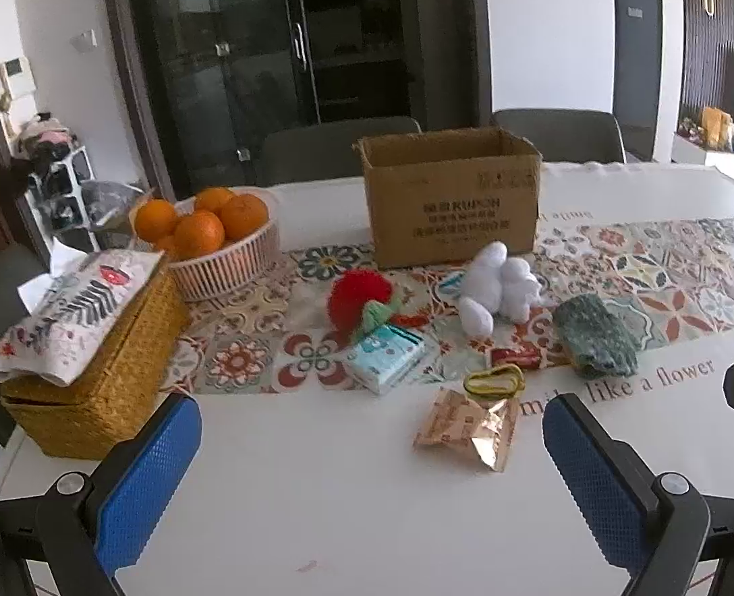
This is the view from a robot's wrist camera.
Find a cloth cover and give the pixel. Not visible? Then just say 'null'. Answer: x=76, y=312
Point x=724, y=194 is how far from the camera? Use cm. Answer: 68.2 centimetres
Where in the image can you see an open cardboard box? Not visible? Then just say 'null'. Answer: x=450, y=195
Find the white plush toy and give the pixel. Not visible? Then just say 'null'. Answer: x=494, y=285
